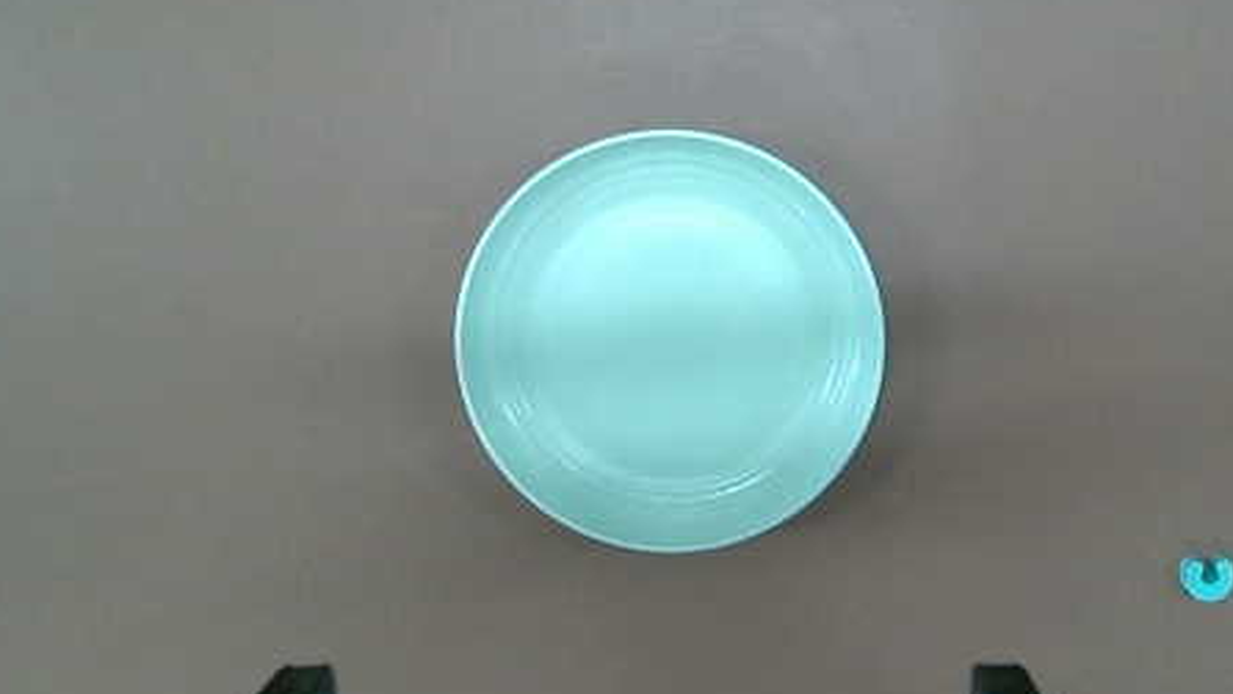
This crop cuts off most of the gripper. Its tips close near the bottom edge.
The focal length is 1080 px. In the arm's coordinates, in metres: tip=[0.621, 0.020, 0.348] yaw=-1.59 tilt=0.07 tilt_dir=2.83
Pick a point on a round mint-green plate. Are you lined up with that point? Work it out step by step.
Round mint-green plate: at (670, 338)
Going straight down, the gripper lands at: (718, 300)
Offset right in the image ≈ -0.023 m
Offset up in the image ≈ -0.018 m
Image right, in the arm's axes = (cos(yaw), sin(yaw)) = (cos(-1.59), sin(-1.59)) = (-0.019, -1.000)
Image up, in the arm's axes = (-sin(yaw), cos(yaw)) = (1.000, -0.019)
Move = offset right × image right + offset up × image up = -0.023 × (-0.019, -1.000) + (-0.018) × (1.000, -0.019) = (-0.018, 0.023) m
Goal = tip + move = (0.621, 0.020) + (-0.018, 0.023) = (0.603, 0.043) m
Length of the move = √((-0.018)² + 0.023²) = 0.029 m
Lined up (within 0.02 m)? 0.029 ≥ 0.02, so no
